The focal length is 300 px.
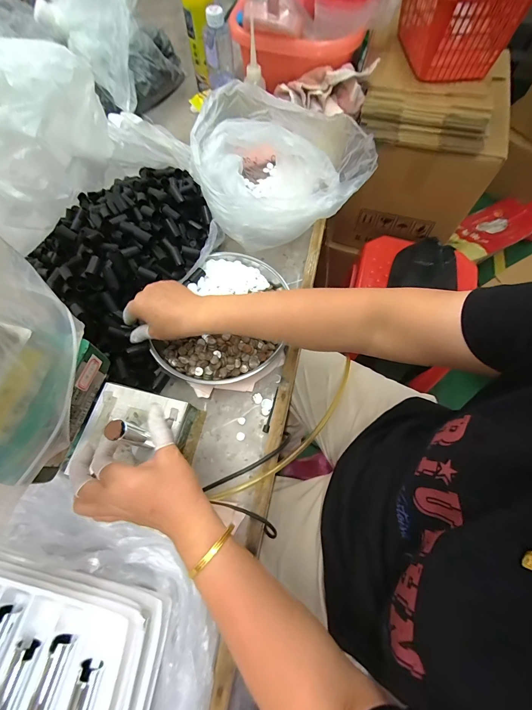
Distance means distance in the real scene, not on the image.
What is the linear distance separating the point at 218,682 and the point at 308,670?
0.14 m

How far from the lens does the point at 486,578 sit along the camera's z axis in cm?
19.9

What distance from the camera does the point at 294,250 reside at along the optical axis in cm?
54.9

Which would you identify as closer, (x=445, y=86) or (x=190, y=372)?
(x=190, y=372)

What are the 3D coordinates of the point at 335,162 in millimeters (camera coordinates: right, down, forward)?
(124, -342, 527)

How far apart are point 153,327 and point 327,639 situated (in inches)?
14.39

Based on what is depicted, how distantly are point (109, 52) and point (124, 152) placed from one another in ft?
1.39

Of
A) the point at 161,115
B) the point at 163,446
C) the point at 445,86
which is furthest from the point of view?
the point at 161,115

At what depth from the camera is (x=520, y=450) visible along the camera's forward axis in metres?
0.21

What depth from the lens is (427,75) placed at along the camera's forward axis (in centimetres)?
60.4

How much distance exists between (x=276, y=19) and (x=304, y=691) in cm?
93.2

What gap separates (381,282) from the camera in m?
0.72

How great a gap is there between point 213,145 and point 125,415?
42.0 centimetres

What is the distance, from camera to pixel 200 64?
677mm

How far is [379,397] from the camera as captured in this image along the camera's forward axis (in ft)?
1.75

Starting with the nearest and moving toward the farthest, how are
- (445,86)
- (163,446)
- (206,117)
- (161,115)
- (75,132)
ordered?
(163,446), (75,132), (206,117), (445,86), (161,115)

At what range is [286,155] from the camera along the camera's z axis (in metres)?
0.55

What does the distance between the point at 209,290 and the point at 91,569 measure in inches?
14.88

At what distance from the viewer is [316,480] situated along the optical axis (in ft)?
1.68

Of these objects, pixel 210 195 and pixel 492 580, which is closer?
pixel 492 580

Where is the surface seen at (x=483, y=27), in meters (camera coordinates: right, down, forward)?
(0.384, -0.579, 0.524)

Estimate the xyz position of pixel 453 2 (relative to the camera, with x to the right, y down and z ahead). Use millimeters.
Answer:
(308, -578, 487)

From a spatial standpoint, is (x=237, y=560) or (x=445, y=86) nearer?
(x=237, y=560)
